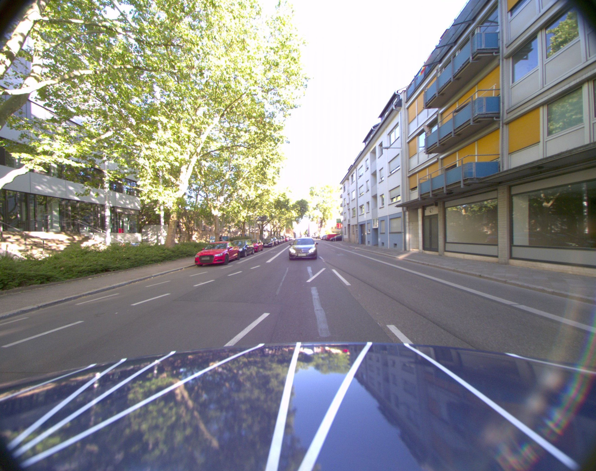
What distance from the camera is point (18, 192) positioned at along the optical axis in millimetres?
15900

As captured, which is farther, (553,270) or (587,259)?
(553,270)

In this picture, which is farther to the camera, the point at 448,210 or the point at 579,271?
the point at 448,210

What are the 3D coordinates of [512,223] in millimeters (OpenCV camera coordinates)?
(8877, -581, 8723)

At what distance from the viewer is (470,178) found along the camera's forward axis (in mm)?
9028

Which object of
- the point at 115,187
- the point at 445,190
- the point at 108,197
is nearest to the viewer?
the point at 445,190

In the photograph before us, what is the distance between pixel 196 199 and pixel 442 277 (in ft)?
121

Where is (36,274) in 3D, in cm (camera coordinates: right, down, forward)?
(-889, 125, 708)

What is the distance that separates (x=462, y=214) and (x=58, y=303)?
18.3 metres

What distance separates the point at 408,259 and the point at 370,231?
14.3 metres

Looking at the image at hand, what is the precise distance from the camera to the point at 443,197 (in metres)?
12.0

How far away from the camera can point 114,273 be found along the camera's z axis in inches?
385

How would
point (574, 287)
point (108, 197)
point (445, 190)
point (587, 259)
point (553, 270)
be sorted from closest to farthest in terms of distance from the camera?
point (574, 287)
point (587, 259)
point (553, 270)
point (445, 190)
point (108, 197)

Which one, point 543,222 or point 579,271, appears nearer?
point 579,271

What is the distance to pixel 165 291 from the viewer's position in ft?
23.2

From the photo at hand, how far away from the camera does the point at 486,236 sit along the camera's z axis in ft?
41.8

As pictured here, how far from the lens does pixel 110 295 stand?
23.0 ft

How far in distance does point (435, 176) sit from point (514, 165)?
5.09m

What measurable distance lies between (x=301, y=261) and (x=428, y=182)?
28.8ft

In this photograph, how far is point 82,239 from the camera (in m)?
16.0

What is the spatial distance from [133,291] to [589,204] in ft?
89.2

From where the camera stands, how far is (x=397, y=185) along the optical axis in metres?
18.7

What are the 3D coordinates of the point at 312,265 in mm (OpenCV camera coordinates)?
(741, 1547, 11588)
